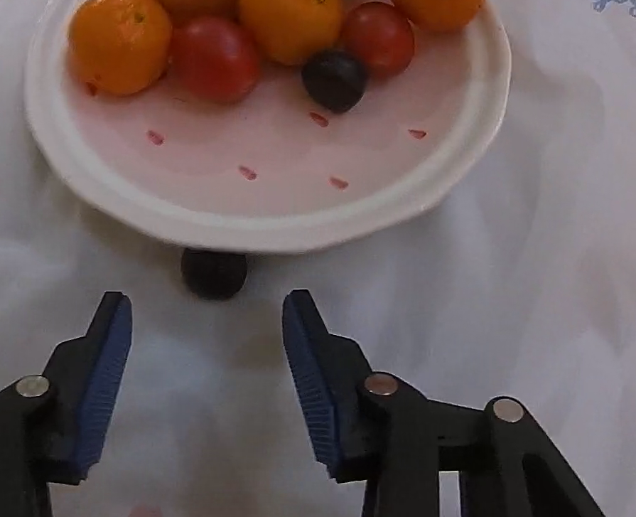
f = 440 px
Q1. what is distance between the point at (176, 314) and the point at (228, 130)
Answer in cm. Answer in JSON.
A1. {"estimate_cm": 7.3}

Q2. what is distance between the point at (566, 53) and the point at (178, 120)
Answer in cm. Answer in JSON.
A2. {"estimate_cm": 17.7}

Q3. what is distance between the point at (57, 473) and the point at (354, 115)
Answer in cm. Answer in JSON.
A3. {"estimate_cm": 15.2}

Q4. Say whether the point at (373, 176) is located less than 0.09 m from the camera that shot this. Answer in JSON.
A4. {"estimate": false}

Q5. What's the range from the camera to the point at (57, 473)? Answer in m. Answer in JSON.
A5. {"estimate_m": 0.063}

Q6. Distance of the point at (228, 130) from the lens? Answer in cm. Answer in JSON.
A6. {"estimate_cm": 16.1}

